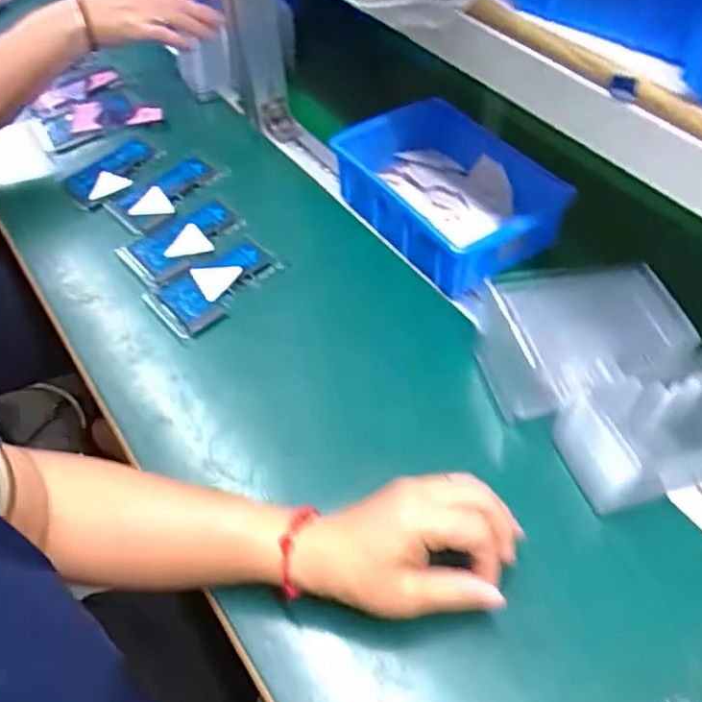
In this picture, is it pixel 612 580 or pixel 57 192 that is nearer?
pixel 612 580

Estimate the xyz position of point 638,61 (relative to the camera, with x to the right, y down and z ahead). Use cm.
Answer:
(16.3, -16.4, 39.9)

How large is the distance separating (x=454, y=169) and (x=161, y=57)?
41.3cm

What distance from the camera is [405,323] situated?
60.8cm

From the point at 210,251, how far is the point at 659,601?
47.4 cm

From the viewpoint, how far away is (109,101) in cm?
81.3

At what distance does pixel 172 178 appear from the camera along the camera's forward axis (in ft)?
2.383

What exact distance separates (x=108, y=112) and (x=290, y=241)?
1.068 feet

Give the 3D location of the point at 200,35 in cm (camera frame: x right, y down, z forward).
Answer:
(-16.5, -34.5, 74.3)

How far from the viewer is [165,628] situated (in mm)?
604

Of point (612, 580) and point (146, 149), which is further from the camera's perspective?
point (146, 149)

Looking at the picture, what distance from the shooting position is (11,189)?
2.555 feet

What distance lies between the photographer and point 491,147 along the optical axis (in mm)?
654

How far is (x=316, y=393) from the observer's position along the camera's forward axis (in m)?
0.605

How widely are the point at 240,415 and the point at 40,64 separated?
44.2cm

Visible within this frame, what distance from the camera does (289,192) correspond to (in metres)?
0.704

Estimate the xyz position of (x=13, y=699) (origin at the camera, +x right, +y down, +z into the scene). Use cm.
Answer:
(-12.8, 13.3, 24.8)

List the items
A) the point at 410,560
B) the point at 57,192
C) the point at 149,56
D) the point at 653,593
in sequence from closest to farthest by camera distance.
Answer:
the point at 410,560
the point at 653,593
the point at 57,192
the point at 149,56

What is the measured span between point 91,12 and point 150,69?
0.130 metres

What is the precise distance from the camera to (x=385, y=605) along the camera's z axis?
389 millimetres

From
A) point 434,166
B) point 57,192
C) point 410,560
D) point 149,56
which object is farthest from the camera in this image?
point 149,56

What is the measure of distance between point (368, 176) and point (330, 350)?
16.1cm

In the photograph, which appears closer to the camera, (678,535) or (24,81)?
(678,535)
